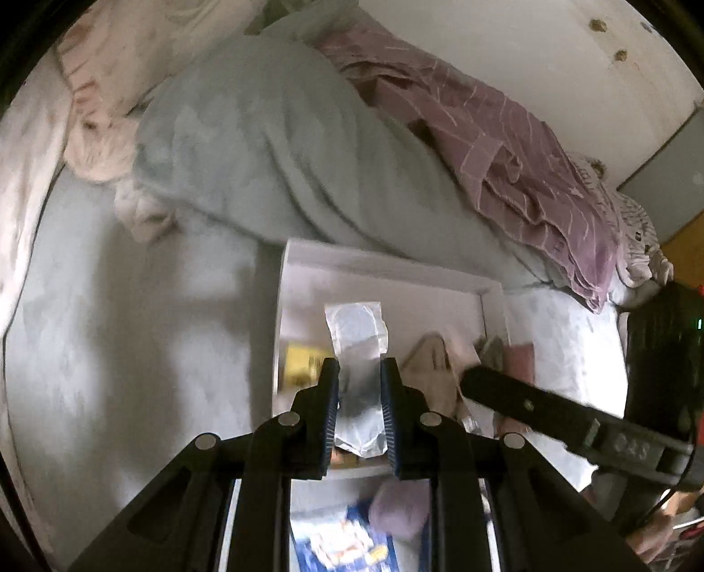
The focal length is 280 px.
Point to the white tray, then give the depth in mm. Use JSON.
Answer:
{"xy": [425, 302], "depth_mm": 302}

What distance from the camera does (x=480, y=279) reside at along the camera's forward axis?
0.304 metres

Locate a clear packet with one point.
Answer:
(358, 338)

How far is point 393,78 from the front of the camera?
0.394 metres

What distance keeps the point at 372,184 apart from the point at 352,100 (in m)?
0.093

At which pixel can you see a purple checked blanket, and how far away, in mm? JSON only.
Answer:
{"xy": [486, 139], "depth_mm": 261}

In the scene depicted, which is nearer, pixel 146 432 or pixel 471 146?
pixel 146 432

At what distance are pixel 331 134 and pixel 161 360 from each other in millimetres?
250

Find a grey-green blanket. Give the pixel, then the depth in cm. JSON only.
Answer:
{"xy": [271, 149], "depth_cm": 20.4}

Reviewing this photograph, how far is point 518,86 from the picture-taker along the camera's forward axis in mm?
671

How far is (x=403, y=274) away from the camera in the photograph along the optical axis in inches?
11.21

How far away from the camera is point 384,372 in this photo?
0.364ft

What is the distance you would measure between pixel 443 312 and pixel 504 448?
0.255 meters

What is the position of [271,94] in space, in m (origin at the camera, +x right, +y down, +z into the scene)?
(-0.067, -0.160, 0.184)

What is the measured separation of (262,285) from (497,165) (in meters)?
0.321

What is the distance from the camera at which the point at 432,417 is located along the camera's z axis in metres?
0.078

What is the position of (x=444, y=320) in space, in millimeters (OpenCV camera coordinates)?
(106, 39, 304)

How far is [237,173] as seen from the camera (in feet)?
0.693

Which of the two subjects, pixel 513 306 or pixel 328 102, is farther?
pixel 513 306

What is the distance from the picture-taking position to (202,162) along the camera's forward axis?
200 millimetres

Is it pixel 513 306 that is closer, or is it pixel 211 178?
pixel 211 178
